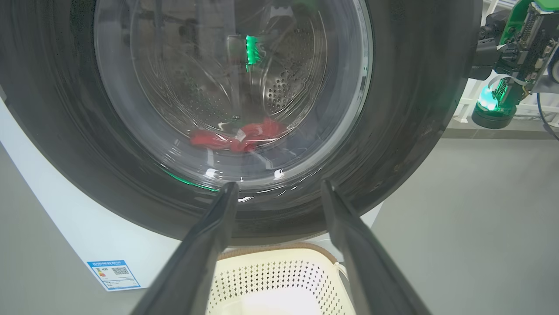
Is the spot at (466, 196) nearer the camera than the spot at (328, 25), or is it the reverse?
The spot at (328, 25)
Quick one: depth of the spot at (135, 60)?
10.1 inches
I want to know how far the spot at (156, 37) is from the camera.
10.2 inches
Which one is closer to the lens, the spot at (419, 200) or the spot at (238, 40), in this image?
The spot at (238, 40)
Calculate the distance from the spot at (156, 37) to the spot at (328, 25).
8.6 inches
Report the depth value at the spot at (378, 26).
9.2 inches
